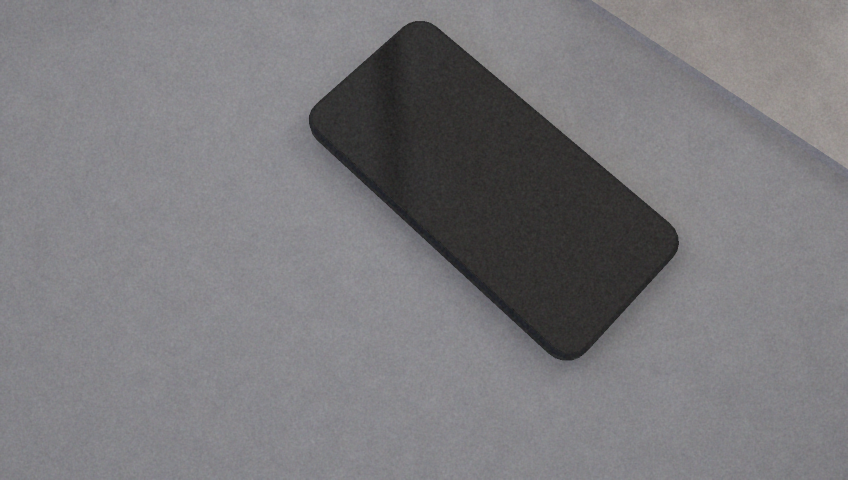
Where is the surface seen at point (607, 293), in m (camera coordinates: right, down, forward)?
(0.074, 0.021, 0.334)

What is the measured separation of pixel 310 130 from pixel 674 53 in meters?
0.165

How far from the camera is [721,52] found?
371mm

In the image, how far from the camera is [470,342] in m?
0.336

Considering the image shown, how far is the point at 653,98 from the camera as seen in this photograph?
1.217 ft

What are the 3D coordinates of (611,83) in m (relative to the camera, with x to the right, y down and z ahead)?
(0.084, -0.070, 0.373)

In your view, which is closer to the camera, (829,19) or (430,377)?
(430,377)

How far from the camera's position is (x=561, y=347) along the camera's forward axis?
32.7 centimetres

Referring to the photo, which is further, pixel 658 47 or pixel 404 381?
pixel 658 47

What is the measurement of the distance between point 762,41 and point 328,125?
0.648ft

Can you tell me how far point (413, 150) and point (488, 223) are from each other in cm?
4.5

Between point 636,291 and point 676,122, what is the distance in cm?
8.4

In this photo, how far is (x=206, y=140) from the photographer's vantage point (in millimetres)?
363

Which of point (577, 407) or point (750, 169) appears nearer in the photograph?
point (577, 407)

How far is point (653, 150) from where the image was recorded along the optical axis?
1.190 ft

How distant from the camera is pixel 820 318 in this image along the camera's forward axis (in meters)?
0.340

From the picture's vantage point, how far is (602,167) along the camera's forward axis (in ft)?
1.155
